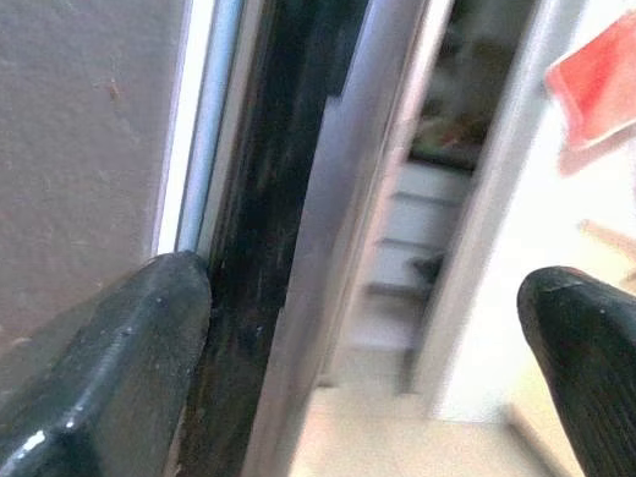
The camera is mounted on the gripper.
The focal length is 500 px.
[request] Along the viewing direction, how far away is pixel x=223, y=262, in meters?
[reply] It's about 0.096 meters away.
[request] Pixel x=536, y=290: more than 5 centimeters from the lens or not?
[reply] yes
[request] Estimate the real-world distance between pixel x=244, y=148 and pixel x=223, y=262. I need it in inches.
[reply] It comes to 0.9 inches.
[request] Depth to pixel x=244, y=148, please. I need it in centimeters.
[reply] About 8.8 centimeters from the camera.
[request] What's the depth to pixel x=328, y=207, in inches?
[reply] 3.8 inches, roughly.
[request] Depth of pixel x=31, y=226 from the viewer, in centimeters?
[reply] Looks like 9.2 centimeters.
